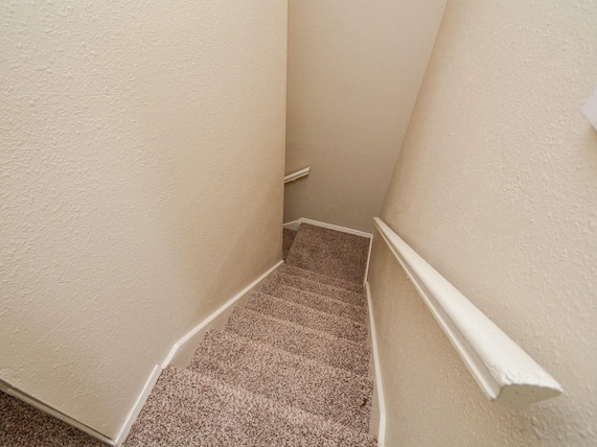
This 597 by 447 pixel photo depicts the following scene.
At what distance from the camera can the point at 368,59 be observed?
7.76 feet

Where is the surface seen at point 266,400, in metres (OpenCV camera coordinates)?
(-0.13, 0.70, 1.06)

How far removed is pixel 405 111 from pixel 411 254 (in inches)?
79.2

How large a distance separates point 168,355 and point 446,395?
1.01 m

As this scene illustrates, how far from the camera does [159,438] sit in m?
0.93

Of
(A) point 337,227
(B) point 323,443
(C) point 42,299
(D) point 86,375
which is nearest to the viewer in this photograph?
(C) point 42,299

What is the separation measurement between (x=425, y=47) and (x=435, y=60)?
2.31ft

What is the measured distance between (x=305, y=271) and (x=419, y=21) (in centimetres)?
240

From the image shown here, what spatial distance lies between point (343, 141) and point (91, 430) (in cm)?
281

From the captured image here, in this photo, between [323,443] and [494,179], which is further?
[323,443]

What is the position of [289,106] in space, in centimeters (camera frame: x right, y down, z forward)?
(-10, -123, 281)

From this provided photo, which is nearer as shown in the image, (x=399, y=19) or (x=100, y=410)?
(x=100, y=410)

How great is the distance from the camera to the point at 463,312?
1.71 feet

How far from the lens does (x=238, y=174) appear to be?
1.38m

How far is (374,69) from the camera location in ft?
7.88

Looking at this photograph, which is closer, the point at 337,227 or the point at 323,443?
the point at 323,443

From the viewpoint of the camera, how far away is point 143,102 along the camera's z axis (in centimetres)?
72

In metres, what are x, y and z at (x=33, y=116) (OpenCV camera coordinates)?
(-0.49, -0.20, 0.49)

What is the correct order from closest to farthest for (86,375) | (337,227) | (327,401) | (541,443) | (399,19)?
(541,443)
(86,375)
(327,401)
(399,19)
(337,227)

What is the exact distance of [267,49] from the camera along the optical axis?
1355mm

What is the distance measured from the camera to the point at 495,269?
561 mm

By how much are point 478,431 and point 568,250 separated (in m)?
0.38

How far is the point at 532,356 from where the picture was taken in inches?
16.9
